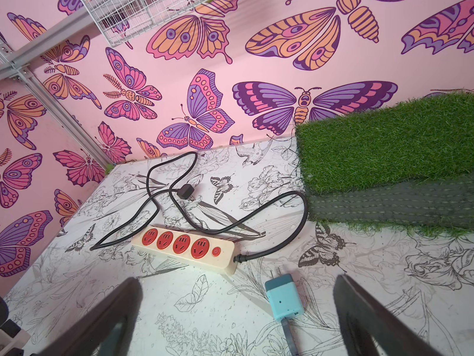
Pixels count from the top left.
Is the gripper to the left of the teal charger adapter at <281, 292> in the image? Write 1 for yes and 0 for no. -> 1
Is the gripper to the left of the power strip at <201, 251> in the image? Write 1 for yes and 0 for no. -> 0
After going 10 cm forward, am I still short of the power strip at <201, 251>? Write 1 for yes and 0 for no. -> 1
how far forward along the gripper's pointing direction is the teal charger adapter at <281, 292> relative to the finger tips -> about 11.6 cm
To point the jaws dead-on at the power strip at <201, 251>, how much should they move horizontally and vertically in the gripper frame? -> left 6.6 cm, down 18.7 cm
